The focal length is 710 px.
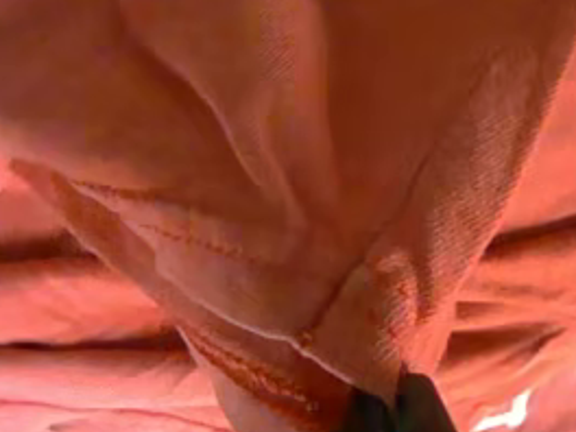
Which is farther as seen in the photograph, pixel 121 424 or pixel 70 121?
pixel 121 424

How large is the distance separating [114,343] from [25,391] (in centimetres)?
3.0

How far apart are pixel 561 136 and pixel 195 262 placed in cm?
14.0

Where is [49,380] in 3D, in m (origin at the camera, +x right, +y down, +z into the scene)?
(-0.075, 0.052, 0.246)

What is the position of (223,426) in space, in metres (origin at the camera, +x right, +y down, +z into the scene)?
(-0.021, 0.073, 0.262)

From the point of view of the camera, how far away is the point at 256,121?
16.9cm

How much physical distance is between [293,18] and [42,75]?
0.224 ft

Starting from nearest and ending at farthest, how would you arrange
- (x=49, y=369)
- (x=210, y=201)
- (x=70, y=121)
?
(x=210, y=201) → (x=70, y=121) → (x=49, y=369)

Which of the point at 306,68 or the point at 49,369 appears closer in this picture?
the point at 306,68

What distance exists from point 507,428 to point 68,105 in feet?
0.671

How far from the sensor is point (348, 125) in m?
0.172

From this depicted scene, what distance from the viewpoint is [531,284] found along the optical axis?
24.7 cm

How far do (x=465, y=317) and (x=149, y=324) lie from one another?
0.359 feet

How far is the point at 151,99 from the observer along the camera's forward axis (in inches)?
7.34

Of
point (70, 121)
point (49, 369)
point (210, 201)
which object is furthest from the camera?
point (49, 369)

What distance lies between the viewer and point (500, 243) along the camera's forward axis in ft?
0.826

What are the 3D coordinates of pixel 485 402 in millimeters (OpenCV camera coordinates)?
(77, 72, 271)

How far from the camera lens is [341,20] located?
189 mm

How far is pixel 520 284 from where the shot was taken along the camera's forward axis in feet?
0.811

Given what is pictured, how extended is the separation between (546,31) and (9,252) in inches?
7.29

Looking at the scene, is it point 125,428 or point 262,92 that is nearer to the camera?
point 262,92

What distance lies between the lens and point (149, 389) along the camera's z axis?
0.820 feet

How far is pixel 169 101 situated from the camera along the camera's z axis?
7.29 inches
